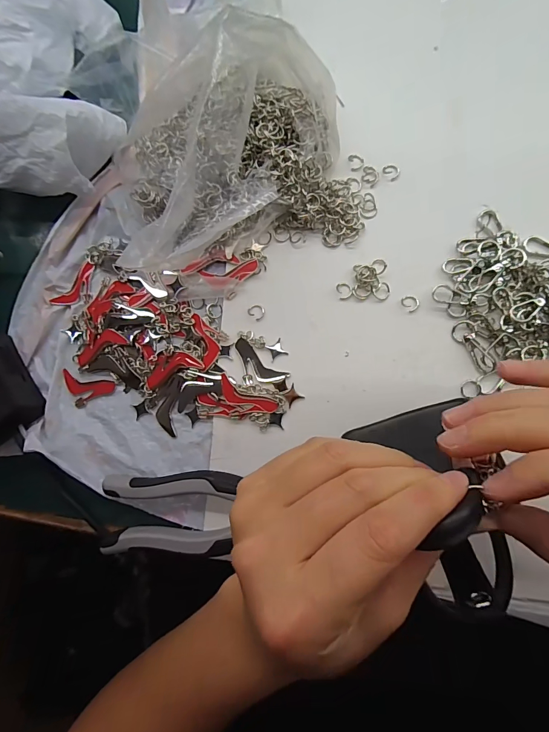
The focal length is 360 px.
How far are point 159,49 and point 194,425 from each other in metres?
0.323

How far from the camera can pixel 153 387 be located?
0.279 metres

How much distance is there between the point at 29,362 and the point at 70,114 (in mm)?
186

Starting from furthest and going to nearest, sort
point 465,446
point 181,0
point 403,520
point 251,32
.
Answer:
point 181,0 → point 251,32 → point 465,446 → point 403,520

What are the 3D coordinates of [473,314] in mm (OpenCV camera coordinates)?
(139, -36, 254)

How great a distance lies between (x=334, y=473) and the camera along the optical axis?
14.2 cm

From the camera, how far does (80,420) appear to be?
284mm

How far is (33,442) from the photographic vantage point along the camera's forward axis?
0.265 m

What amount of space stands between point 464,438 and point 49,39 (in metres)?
0.412

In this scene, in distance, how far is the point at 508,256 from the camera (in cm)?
25.1

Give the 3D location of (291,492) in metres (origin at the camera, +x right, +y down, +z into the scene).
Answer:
(0.007, 0.050, 0.144)

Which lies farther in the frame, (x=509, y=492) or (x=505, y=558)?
(x=505, y=558)

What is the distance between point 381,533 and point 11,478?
29.8cm

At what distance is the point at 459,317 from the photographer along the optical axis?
25.9cm

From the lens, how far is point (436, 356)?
0.259m

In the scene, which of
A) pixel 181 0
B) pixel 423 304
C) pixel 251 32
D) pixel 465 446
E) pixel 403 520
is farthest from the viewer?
pixel 181 0

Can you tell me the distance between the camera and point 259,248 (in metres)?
0.283

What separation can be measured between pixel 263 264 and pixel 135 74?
0.207 meters

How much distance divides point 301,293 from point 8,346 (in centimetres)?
23.9

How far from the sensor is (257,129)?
266 mm

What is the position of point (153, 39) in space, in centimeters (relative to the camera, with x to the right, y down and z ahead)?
(-10.5, -28.3, 31.5)

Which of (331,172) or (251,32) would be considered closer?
(251,32)

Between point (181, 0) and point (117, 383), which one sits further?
point (181, 0)
